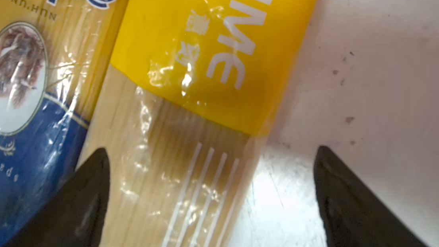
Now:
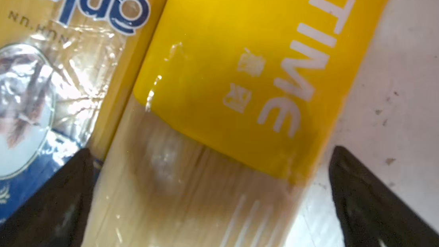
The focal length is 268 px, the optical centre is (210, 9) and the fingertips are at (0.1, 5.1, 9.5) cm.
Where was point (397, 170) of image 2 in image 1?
[357, 128]
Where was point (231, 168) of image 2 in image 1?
[188, 119]
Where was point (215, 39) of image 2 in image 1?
[167, 5]
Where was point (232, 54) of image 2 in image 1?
[181, 16]
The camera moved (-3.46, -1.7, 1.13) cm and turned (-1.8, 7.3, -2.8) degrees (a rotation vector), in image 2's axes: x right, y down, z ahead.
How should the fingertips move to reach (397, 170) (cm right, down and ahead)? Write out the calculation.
In image 1: (357, 128)
Lens distortion: small
Corrected for the turn = (357, 128) rotated by (1.8, -7.3, 2.8) degrees = (308, 117)
Disparity in x = 308 - 397 = -89 px
Pixels from centre = 308 - 210 = 98 px
Depth = (focal length * move right - pixels from centre * move ahead) / disparity = (268 * (-3.46) - 98 * 1.13) / (-89) = (-927.28 - 110.74) / (-89) = -1038.02 / (-89) = 11.7 cm
Right of the camera ≈ 8.2 cm
Down from the camera ≈ 6.5 cm
From the fingertips = (right, down, depth) - fingertips = (8.2, 6.5, 11.7) - (0.1, 5.1, 9.5) = (8.1, 1.4, 2.2) cm
Between the fingers? no
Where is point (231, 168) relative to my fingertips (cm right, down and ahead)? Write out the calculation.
In image 1: (188, 119)
Lens distortion: small
Corrected for the turn = (188, 119) rotated by (1.8, -7.3, 2.8) degrees = (148, 109)
Disparity in x = 148 - 231 = -83 px
Pixels from centre = 148 - 210 = -62 px
Depth = (focal length * move right - pixels from centre * move ahead) / disparity = (268 * (-3.46) - (-62) * 1.13) / (-83) = (-927.28 - (-70.06)) / (-83) = -857.22 / (-83) = 10.3 cm
Right of the camera ≈ 0.8 cm
Down from the camera ≈ 5.7 cm
From the fingertips = (right, down, depth) - fingertips = (0.8, 5.7, 10.3) - (0.1, 5.1, 9.5) = (0.7, 0.6, 0.8) cm
Between the fingers? yes
